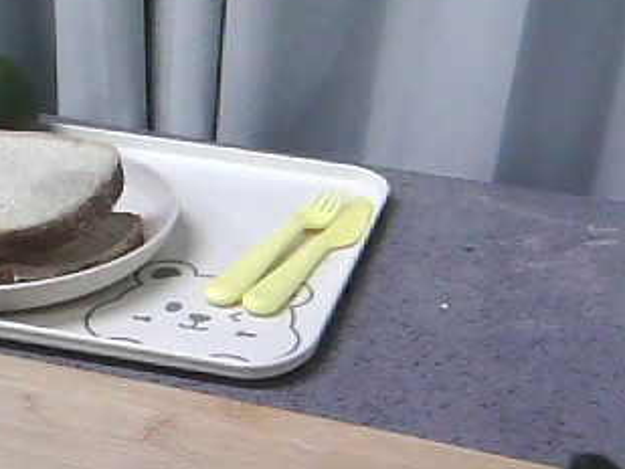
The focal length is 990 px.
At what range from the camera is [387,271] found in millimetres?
605

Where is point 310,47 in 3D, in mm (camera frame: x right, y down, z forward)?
(-1, -143, 768)

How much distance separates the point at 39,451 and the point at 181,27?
420 millimetres

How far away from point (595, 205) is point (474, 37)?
149mm

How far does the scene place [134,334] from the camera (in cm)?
52.5

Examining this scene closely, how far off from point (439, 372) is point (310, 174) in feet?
0.813

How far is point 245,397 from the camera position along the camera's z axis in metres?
0.481

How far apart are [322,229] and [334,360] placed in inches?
5.66

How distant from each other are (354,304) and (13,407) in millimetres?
203

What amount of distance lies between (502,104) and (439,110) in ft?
0.166

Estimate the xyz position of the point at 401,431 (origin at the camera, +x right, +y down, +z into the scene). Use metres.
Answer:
(0.042, 0.092, 0.461)

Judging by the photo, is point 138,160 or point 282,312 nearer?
point 282,312

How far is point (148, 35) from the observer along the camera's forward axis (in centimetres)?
78.3

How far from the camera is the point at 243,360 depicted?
0.505m

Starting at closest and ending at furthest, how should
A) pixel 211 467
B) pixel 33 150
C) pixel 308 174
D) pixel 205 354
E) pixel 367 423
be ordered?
pixel 211 467, pixel 367 423, pixel 205 354, pixel 33 150, pixel 308 174

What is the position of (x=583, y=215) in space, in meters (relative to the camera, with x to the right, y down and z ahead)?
(0.189, -0.013, 0.688)

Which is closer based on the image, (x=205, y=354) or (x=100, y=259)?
(x=205, y=354)

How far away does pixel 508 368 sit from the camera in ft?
1.685

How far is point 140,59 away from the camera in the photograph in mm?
786

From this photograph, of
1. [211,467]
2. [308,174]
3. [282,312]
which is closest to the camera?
[211,467]

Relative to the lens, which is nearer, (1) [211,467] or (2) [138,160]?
(1) [211,467]

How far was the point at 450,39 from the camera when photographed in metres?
0.728

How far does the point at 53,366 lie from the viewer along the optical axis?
0.472 meters
